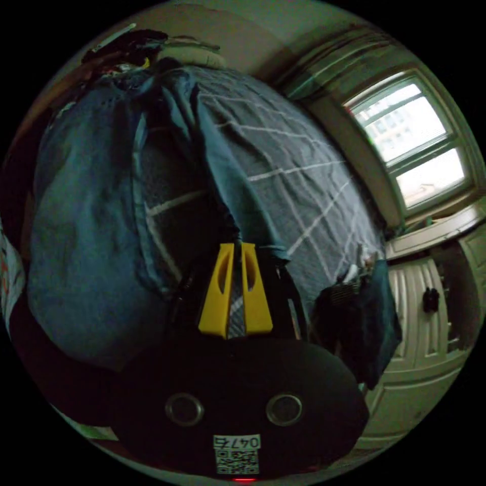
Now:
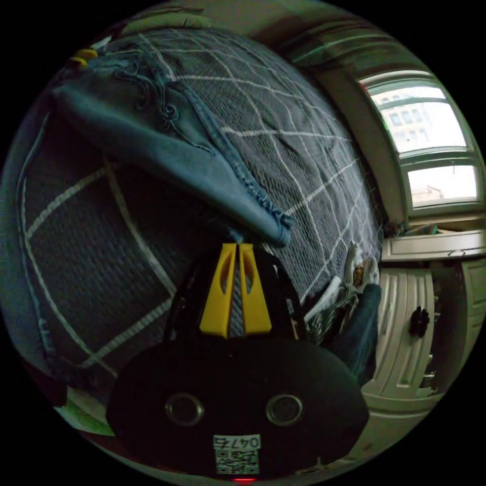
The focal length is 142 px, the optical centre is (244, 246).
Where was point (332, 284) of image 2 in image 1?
[351, 269]
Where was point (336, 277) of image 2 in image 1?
[353, 265]
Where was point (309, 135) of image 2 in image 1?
[316, 166]
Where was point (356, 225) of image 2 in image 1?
[360, 231]
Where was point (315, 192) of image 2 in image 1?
[328, 207]
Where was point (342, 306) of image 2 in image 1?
[363, 275]
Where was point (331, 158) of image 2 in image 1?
[333, 180]
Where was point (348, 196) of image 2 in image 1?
[349, 208]
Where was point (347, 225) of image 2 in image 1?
[352, 230]
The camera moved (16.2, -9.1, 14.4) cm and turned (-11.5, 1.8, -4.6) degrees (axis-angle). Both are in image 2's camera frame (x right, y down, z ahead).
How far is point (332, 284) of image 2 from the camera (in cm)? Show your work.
Same point in image 1: (351, 269)
Lens distortion: too large to triangulate
Depth by eye ≈ 37.8 cm
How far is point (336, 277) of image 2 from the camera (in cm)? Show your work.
Same point in image 1: (353, 265)
Lens distortion: too large to triangulate
Depth by eye ≈ 41.5 cm
